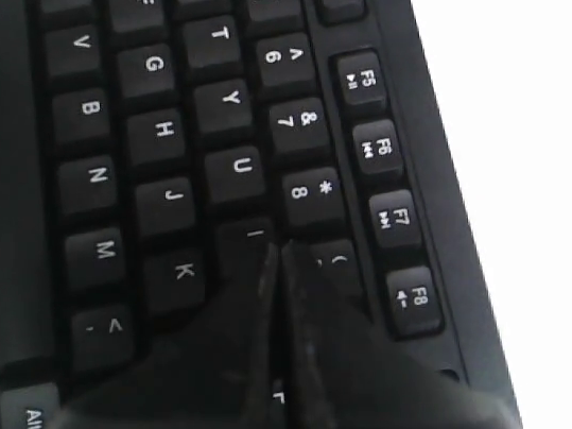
The forward offset of the keyboard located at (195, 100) from the gripper's fingertips along the approach axis is 1.5 in.
Seen from the wrist camera, the keyboard is offset from the fingertips by 0.9 in to the left.
To aim directly at the keyboard, the end effector must shift, in its own camera frame, up.
